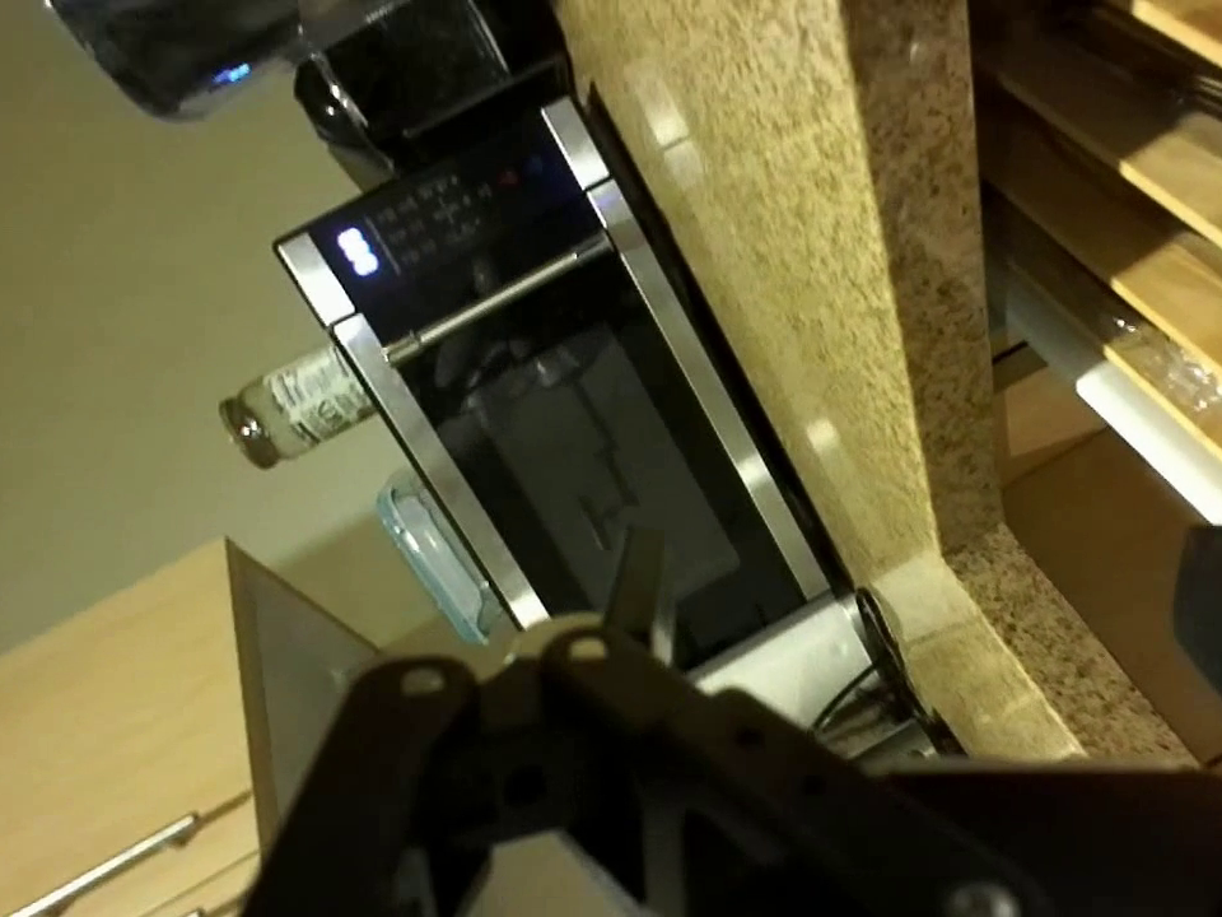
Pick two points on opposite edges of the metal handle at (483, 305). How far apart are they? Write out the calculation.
True span ≈ 20.2 cm
Opposite edges: (386, 359), (607, 238)
Span in pixels = √((607 - 386)² + (359 - 238)²) = 252 px
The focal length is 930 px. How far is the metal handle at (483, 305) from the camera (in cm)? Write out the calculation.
Depth = focal length × true span / span in pixels = 930 × 20.2 / 252 = 74.5 cm
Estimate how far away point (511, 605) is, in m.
0.798
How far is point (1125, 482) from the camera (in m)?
0.505
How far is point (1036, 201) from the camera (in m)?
0.406
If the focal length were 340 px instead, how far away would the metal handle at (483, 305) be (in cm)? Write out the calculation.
Depth = focal length × true span / span in pixels = 340 × 20.2 / 252 = 27.3 cm
